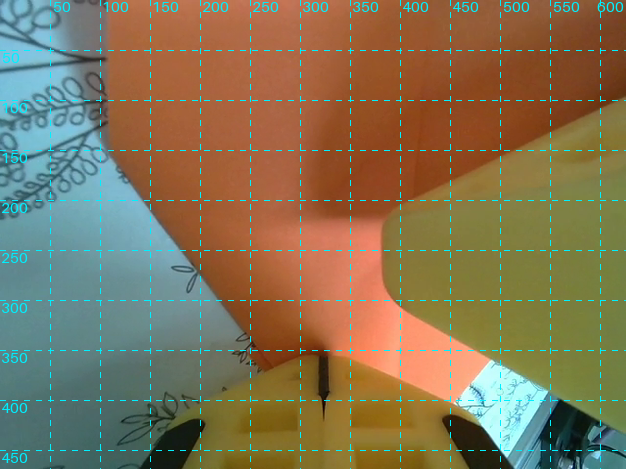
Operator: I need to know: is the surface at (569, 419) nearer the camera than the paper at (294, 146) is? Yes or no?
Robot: no
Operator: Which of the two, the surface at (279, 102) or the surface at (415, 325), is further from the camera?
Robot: the surface at (415, 325)
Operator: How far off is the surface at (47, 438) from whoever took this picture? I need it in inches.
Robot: 2.4 inches
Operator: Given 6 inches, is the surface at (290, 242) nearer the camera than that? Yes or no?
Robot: yes
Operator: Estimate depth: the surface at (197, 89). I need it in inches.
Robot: 2.5 inches
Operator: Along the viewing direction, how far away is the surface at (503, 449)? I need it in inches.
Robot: 8.7 inches
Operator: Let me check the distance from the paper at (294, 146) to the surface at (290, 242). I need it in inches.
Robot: 0.8 inches
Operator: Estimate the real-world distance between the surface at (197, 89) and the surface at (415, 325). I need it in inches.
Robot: 3.5 inches
